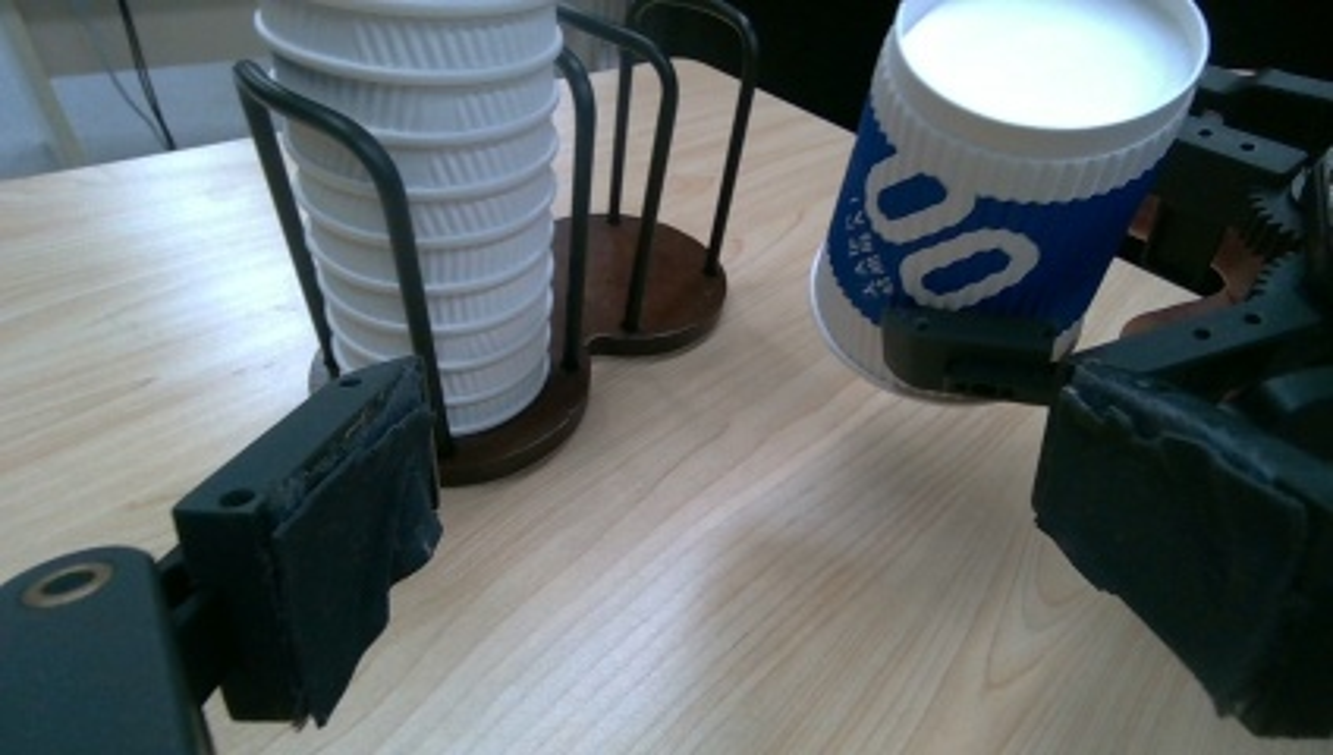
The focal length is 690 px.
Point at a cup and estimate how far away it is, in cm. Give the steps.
Location: (1035, 89)
Endpoints: (860, 135), (1126, 223)
Span in the image = √((1126 - 860)² + (223 - 135)²) = 280 px
Real span ≈ 6.3 cm
Distance from the camera = focal length · real span / span in the image = 690 · 6.3 / 280 = 15.5 cm
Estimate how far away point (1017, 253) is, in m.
0.155
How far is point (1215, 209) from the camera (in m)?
0.177
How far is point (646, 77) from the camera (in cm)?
58.7
